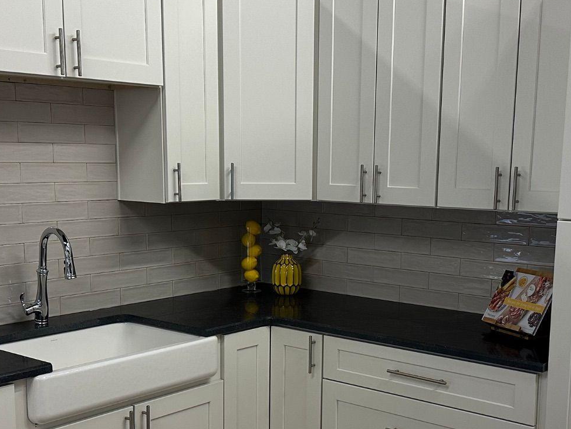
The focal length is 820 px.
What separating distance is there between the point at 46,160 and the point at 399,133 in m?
1.46

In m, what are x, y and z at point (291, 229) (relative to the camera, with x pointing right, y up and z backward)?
(0.03, -0.08, -4.27)

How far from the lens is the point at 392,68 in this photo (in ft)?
11.4

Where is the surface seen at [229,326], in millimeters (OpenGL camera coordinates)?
(-227, -458, -3325)

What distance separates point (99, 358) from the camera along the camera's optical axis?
3432mm

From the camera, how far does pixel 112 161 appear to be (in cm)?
367

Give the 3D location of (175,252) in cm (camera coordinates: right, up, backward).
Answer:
(-53, -19, -396)

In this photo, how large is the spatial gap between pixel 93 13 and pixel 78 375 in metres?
1.34

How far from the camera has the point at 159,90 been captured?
3445 mm

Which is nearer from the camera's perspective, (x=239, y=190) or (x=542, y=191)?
(x=542, y=191)

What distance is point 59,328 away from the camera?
10.6 ft

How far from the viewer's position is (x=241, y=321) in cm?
339

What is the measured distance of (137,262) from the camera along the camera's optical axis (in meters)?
3.80

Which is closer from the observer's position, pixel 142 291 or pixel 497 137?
pixel 497 137

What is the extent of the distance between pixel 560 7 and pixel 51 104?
6.56 feet

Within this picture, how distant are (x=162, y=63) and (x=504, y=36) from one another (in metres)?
1.35

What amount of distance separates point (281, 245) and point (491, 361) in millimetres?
1420

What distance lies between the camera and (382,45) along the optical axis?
11.4ft

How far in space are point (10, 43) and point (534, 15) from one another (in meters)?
1.87

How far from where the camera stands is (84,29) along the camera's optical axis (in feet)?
10.2

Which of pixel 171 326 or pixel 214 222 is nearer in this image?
pixel 171 326
